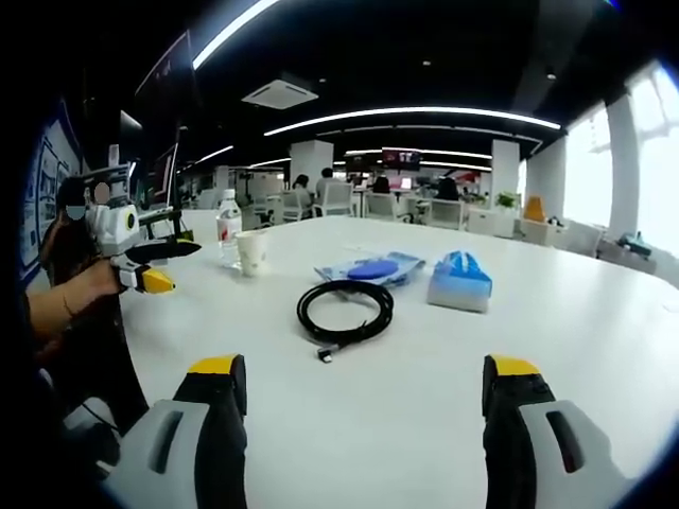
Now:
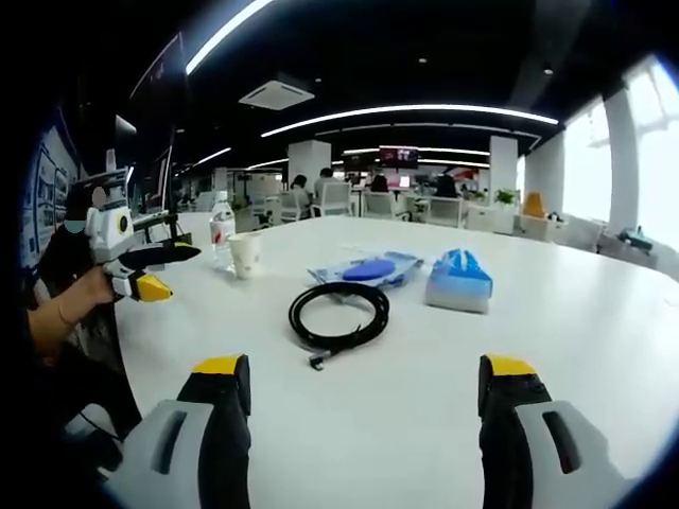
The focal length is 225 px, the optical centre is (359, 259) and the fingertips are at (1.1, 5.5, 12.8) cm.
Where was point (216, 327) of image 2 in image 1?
[224, 321]
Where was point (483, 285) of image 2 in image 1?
[483, 286]
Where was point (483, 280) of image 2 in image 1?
[483, 281]
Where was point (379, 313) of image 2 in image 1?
[383, 310]
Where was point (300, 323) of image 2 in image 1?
[308, 318]
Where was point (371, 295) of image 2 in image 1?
[376, 293]
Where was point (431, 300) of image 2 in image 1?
[433, 299]
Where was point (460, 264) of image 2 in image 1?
[461, 265]
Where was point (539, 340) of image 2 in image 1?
[537, 340]
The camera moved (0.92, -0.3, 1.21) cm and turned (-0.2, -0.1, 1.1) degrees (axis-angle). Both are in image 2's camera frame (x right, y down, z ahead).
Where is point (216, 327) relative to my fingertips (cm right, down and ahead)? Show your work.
Match in image 1: (224, 321)
Lens distortion: too large to triangulate
Estimated depth ≈ 25.9 cm
Right of the camera ≈ -19.9 cm
Down from the camera ≈ 9.5 cm
Offset = (right, down, depth) - fingertips = (-19.9, 9.5, 25.9) - (1.1, 5.5, 12.8) = (-21.0, 4.0, 13.1) cm
Would closing now pinch that exact spot? no
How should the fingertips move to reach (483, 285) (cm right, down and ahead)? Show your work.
Match in image 1: (483, 286)
Lens distortion: too large to triangulate
Estimated depth ≈ 29.5 cm
Right of the camera ≈ 18.3 cm
Down from the camera ≈ 3.9 cm
Offset = (right, down, depth) - fingertips = (18.3, 3.9, 29.5) - (1.1, 5.5, 12.8) = (17.2, -1.6, 16.7) cm
Would closing now pinch that exact spot? no
